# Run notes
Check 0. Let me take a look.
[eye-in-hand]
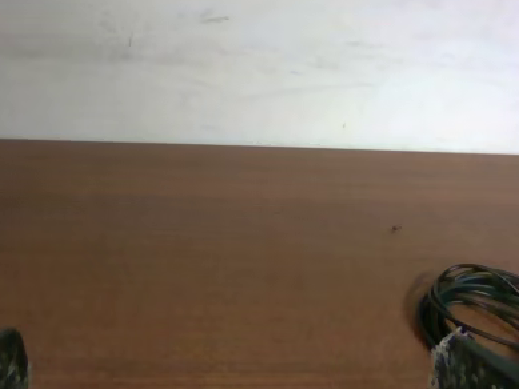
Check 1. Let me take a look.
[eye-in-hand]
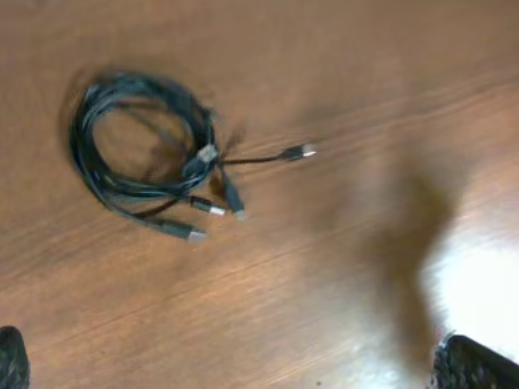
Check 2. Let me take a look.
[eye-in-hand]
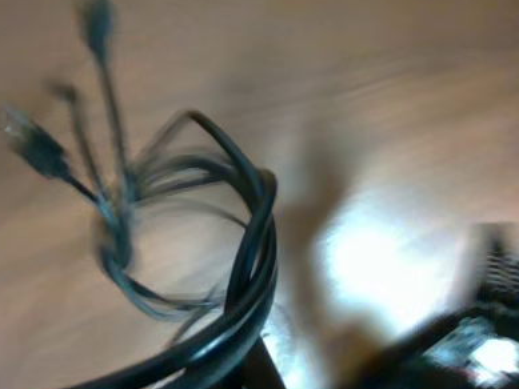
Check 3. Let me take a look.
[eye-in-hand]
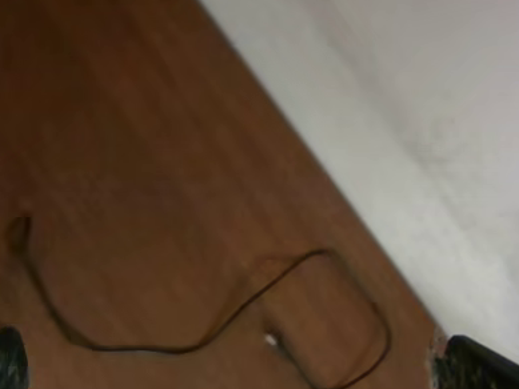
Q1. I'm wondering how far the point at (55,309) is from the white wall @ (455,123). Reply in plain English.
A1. Approximately 36.7 centimetres.

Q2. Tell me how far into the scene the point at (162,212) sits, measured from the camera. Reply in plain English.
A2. Around 42.2 centimetres.

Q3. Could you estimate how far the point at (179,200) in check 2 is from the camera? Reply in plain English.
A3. About 38.7 centimetres.

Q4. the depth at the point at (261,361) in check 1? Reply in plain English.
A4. Roughly 37.9 centimetres.

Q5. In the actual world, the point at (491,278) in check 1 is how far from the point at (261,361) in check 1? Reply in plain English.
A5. Straight line: 25.3 centimetres.

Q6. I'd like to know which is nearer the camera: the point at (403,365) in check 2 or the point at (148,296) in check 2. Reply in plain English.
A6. Pretty sure it's the point at (148,296) in check 2.

